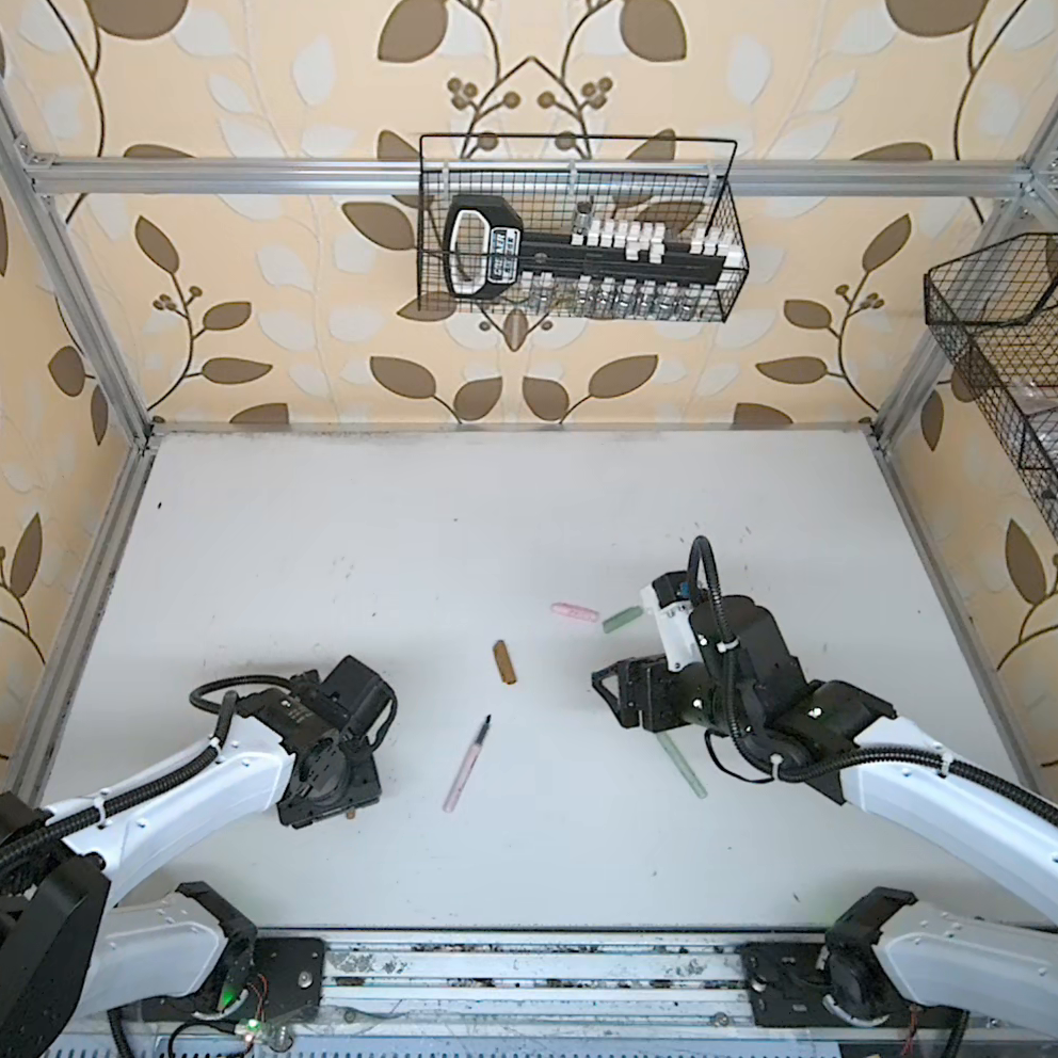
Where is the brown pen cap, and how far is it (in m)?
(507, 669), 0.964 m
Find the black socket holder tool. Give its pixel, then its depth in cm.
(594, 268), 85.5 cm
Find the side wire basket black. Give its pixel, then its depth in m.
(1056, 339), 0.870 m
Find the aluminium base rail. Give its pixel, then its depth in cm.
(401, 1012), 73.8 cm
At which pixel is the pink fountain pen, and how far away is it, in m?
(466, 770), 0.883 m
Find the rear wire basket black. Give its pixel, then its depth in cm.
(515, 225), 82.7 cm
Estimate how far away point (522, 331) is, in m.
1.122
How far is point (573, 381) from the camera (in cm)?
119.6
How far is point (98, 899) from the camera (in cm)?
43.5
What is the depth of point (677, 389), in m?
1.199
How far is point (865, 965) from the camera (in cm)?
64.7
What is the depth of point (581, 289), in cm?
87.5
